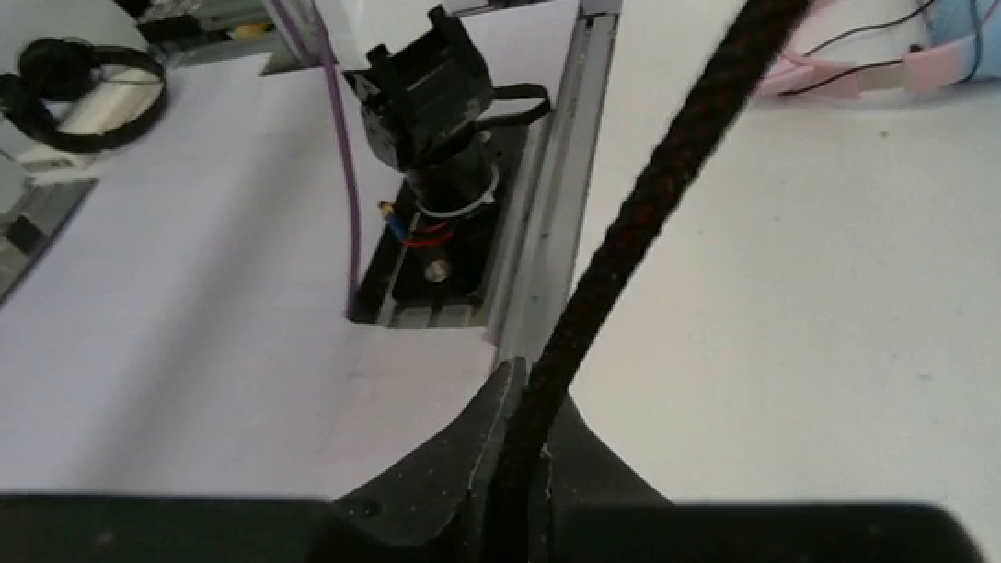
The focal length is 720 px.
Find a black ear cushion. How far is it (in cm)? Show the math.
Location: (56, 68)
Edge pixels: (57, 41), (57, 100)
Span in the image = 100 - 41 = 59 px
True span ≈ 6.7 cm
Distance = focal length * true span / span in the image = 720 * 6.7 / 59 = 81.8 cm
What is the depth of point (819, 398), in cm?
38.0
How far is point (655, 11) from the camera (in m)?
0.676
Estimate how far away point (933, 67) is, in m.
0.473
